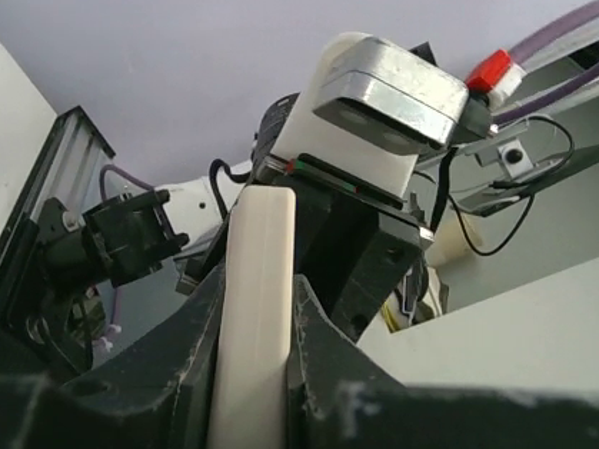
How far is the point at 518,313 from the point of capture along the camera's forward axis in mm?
2789

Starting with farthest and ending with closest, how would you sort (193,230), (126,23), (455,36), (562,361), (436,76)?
(562,361), (455,36), (126,23), (193,230), (436,76)

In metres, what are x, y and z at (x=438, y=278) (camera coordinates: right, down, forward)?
(0.747, 0.289, 3.073)

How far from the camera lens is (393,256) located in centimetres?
22.5

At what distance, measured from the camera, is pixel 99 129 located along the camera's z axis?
829 mm

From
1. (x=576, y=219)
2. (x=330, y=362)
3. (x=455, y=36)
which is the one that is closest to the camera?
(x=330, y=362)

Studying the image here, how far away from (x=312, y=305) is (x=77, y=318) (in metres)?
0.542

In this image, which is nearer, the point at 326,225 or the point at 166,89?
the point at 326,225

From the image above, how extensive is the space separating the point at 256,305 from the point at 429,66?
0.120 metres

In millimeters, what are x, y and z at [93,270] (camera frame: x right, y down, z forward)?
(-208, 47, 561)

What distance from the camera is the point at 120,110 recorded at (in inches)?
32.18

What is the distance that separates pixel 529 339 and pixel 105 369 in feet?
9.454

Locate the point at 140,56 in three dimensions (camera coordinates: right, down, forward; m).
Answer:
(-0.222, -0.235, 0.775)

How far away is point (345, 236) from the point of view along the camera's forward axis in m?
0.233

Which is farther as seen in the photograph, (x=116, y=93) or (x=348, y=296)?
(x=116, y=93)

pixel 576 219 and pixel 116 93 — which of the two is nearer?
pixel 116 93

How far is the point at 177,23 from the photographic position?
0.760 m

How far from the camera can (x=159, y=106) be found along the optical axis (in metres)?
0.828

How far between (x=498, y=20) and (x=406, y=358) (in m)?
2.147

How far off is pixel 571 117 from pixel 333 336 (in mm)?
3990

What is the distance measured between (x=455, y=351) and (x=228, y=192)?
2.421 metres

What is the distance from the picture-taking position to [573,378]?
2522mm

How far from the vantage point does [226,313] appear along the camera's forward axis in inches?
3.81
